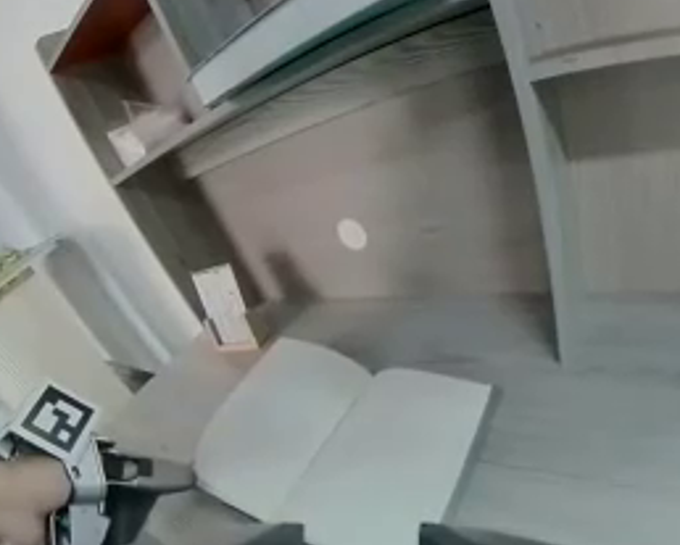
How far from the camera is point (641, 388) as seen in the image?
294 mm

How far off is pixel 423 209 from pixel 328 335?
234 millimetres

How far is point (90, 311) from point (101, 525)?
5.241 feet

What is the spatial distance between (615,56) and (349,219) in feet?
1.351

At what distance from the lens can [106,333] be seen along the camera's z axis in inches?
66.22

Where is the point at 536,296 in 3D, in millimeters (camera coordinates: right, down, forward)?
(251, 26, 474)

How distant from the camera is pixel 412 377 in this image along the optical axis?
0.422 meters

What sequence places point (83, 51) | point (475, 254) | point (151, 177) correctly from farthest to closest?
point (151, 177) > point (83, 51) > point (475, 254)

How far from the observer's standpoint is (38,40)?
20.64 inches

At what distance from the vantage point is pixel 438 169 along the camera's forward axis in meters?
0.467

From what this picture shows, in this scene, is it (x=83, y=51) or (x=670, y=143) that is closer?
(x=670, y=143)

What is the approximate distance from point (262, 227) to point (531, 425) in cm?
53.3

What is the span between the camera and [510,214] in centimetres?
44.7

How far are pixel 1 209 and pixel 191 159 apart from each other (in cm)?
164.0

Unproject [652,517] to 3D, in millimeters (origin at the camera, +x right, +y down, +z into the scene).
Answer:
(221, 167, 199)

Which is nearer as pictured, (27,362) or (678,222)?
(678,222)

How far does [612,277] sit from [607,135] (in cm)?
16.7

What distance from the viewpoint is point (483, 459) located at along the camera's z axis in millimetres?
305

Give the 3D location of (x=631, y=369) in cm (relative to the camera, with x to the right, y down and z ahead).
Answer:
(27.8, 8.6, 31.6)

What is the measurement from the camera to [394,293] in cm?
61.7

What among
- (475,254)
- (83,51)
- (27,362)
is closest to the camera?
(475,254)

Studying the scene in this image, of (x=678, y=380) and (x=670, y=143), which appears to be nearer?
(x=678, y=380)

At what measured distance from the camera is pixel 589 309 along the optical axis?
1.349ft
